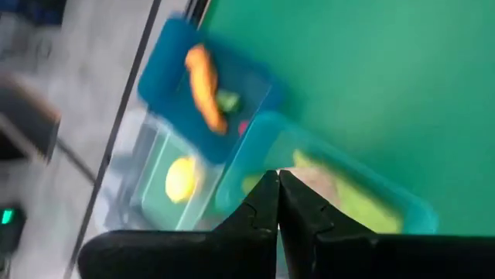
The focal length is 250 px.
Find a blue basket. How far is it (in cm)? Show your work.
Position in the image: (246, 78)
Edge pixels: (156, 43), (244, 120)
Span in pixels = √((244 - 156)² + (120 - 43)²) = 117 px
Physical span ≈ 17.3 cm
Depth = focal length × physical span / span in pixels = 250 × 17.3 / 117 = 37.0 cm
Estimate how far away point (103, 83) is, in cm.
211.3
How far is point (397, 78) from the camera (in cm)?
27.5
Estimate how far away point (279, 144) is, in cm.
33.3
